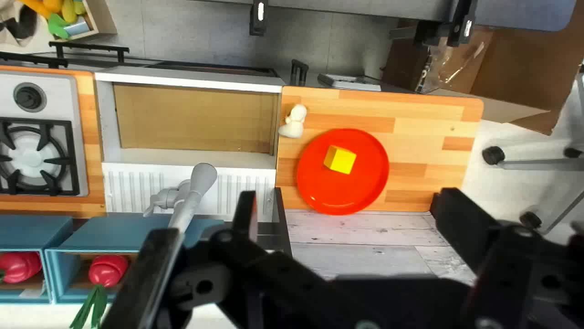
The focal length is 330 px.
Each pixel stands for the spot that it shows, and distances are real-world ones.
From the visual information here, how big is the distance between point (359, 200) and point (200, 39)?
2.556 ft

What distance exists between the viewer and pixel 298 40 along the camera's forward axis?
3.755ft

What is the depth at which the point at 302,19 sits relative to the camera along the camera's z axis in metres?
1.12

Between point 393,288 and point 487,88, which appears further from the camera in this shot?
point 487,88

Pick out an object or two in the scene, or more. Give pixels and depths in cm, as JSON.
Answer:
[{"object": "round plate", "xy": [325, 189], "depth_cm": 69.8}, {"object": "sink", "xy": [196, 118], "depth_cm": 71.0}, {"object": "block", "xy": [340, 160], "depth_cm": 65.5}]

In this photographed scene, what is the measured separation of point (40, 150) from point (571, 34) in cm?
128.7

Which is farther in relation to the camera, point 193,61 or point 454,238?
point 193,61

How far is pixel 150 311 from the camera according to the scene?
0.267 feet

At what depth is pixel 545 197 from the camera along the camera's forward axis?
56.15 inches

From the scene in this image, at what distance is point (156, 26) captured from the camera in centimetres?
108.7

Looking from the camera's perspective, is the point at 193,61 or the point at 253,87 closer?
the point at 253,87

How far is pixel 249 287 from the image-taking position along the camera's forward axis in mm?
93

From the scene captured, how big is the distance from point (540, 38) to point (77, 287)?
4.363 feet

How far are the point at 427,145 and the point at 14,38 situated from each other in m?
1.24

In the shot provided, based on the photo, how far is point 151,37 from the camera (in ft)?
3.60

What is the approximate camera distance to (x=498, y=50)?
3.796 feet

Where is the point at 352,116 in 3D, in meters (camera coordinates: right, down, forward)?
(0.116, -0.098, 0.657)

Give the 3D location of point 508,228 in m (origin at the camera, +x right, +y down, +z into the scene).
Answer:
(0.077, 0.022, 0.119)
